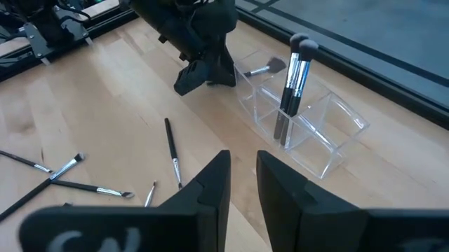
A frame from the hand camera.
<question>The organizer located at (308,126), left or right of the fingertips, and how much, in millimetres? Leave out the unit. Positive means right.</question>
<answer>114</answer>
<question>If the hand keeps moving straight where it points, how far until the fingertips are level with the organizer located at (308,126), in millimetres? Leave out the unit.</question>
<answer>218</answer>
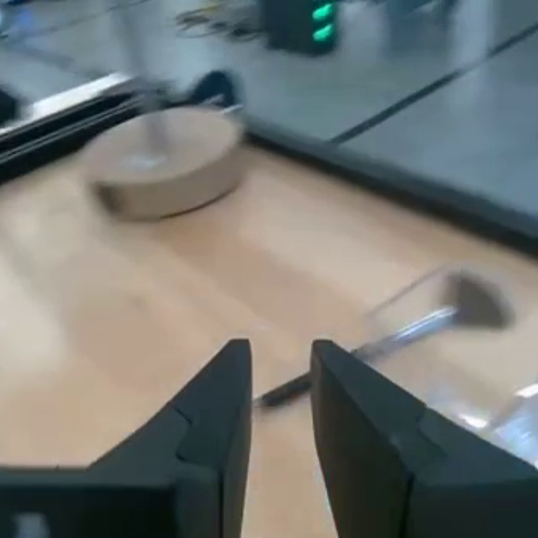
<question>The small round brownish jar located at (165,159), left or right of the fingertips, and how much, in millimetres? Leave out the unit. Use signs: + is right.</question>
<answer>-66</answer>
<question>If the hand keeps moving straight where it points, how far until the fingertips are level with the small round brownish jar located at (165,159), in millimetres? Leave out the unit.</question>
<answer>331</answer>
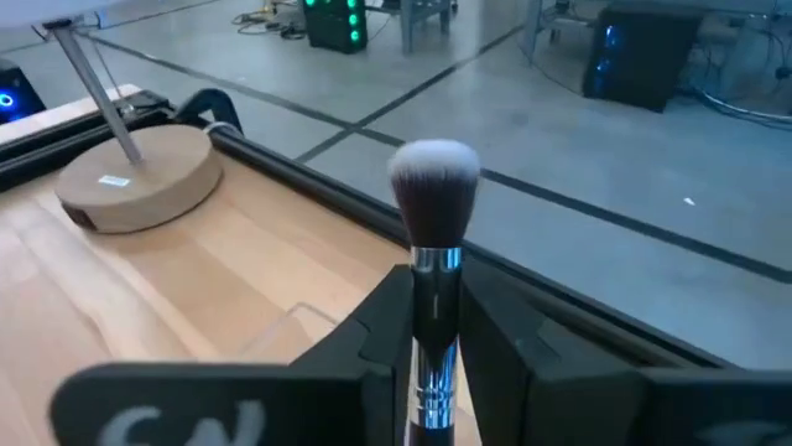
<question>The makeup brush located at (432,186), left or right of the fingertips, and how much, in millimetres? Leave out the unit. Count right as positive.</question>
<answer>-2</answer>
